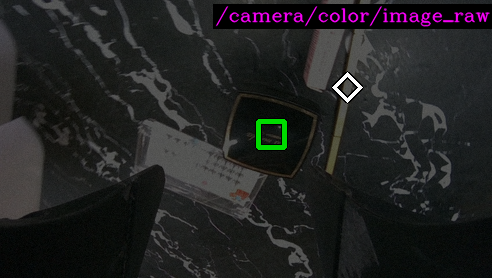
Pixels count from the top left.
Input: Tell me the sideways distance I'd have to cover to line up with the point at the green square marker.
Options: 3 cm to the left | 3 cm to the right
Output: 3 cm to the right
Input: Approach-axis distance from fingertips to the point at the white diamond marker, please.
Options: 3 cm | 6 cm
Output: 6 cm
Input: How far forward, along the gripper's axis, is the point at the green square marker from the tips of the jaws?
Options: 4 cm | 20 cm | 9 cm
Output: 4 cm
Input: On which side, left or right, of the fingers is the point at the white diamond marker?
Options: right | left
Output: right
